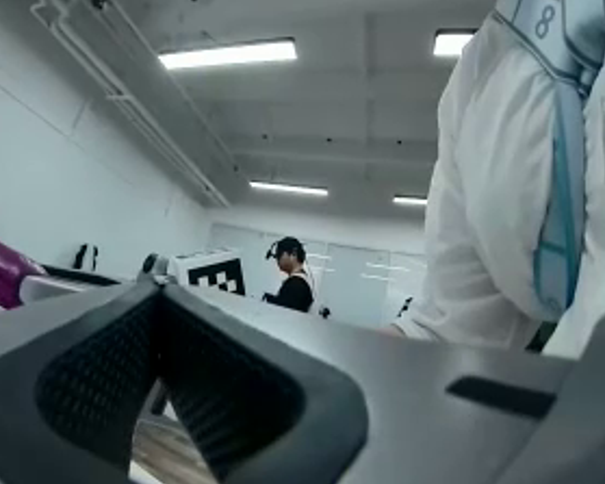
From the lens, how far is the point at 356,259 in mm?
5978

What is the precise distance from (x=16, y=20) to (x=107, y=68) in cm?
101.1

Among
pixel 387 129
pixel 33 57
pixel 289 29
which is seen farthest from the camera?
pixel 387 129

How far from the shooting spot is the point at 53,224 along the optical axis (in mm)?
2755

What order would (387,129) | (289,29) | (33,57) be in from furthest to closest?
1. (387,129)
2. (289,29)
3. (33,57)

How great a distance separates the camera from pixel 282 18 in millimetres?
2684

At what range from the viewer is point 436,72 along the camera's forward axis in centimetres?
341.2

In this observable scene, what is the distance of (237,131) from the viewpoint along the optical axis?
17.047ft

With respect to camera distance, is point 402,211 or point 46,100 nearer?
point 46,100

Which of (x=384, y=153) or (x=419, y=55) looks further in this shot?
(x=384, y=153)

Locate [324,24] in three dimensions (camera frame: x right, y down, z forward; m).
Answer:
(0.353, -1.996, 2.809)

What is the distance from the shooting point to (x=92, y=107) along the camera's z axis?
2850 mm

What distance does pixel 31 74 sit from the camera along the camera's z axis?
6.516ft

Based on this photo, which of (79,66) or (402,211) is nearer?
(79,66)

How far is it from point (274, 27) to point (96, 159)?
2.49 meters

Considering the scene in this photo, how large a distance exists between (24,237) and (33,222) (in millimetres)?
178

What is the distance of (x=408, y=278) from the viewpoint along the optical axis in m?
5.85

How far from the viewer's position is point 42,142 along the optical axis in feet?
7.70

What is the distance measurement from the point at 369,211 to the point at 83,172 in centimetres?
461.3

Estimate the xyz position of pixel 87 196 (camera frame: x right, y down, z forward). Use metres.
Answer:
(-2.356, -0.397, 3.144)

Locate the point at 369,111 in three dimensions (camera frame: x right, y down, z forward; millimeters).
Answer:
(956, -1624, 4298)

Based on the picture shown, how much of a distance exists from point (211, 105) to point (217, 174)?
164.9 cm

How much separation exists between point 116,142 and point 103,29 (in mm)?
1424
